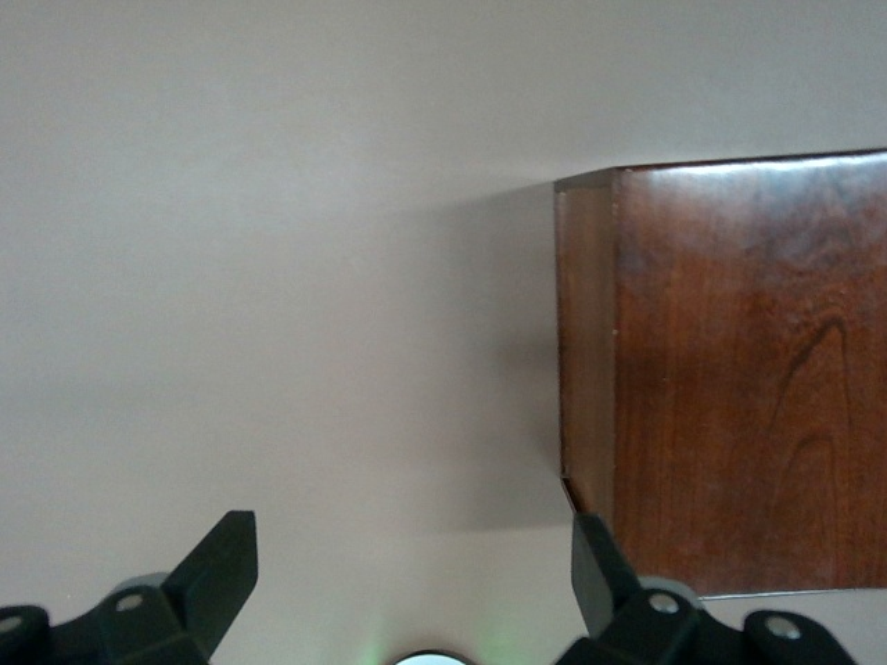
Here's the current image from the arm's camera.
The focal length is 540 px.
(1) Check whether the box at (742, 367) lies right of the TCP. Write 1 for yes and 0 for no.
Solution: 1
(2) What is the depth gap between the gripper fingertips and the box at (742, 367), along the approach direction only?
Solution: Roughly 227 mm.
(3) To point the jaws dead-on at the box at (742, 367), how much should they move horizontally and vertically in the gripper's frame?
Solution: Right by 224 mm, then up by 21 mm.
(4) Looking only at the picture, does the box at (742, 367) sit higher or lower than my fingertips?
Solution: Higher.
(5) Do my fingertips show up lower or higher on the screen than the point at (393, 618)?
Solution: Higher.
